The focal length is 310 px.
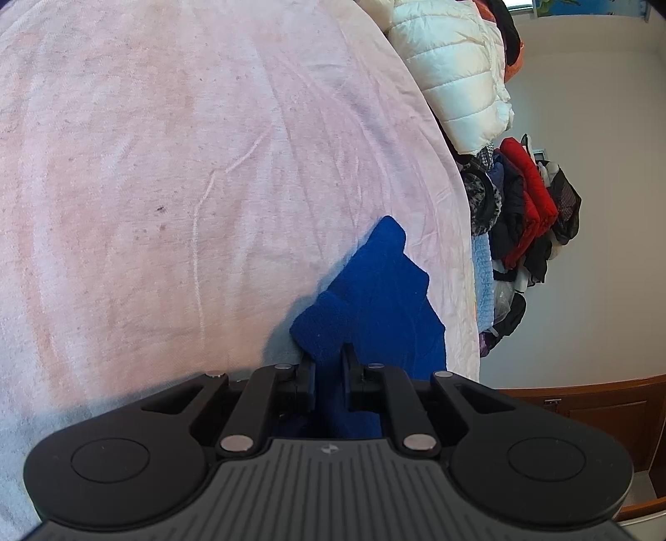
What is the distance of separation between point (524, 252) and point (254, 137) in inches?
68.18

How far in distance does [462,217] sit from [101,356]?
50.5 centimetres

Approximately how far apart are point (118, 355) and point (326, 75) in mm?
215

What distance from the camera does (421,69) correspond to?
383 millimetres

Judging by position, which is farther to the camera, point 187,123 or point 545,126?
point 545,126

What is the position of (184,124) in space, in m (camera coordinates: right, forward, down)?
(-0.056, 0.102, -0.059)

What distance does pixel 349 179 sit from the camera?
0.20 metres

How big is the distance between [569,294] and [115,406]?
2.38 meters

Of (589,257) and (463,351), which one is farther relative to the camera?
(589,257)

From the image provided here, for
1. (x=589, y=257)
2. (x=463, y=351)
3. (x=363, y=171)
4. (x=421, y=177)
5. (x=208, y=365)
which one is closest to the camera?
(x=208, y=365)

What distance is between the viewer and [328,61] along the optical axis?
0.20m

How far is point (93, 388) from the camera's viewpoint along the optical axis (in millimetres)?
71

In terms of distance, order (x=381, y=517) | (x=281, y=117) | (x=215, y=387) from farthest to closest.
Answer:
(x=281, y=117)
(x=215, y=387)
(x=381, y=517)

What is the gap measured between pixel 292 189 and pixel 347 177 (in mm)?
59

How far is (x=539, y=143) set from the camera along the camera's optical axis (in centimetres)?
174.6

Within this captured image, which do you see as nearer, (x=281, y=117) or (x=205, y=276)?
(x=205, y=276)

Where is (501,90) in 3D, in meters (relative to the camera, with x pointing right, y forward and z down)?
(0.338, 0.463, -0.365)

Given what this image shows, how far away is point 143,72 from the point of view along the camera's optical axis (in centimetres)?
8.3

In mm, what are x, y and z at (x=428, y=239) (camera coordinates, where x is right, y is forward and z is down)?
(105, 315, -38)

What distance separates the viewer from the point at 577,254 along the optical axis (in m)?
1.64

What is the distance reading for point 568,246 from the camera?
1677 mm

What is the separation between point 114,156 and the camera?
7.9 centimetres

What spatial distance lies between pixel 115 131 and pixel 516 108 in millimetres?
2611
